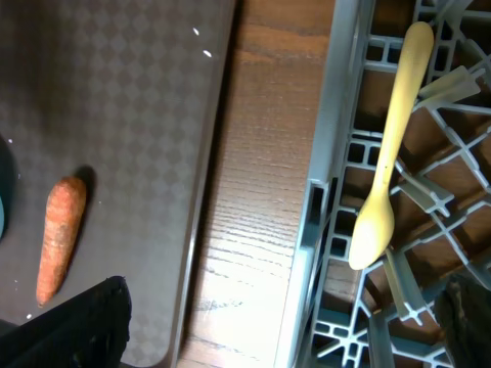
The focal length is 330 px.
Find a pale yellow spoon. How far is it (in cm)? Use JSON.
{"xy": [374, 224], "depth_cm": 20.9}
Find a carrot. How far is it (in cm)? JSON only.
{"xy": [64, 208], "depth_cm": 26.4}
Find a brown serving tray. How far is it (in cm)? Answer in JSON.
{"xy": [88, 76], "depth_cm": 27.0}
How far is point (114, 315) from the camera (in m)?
0.088
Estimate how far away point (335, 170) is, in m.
0.165
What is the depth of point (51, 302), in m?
0.311
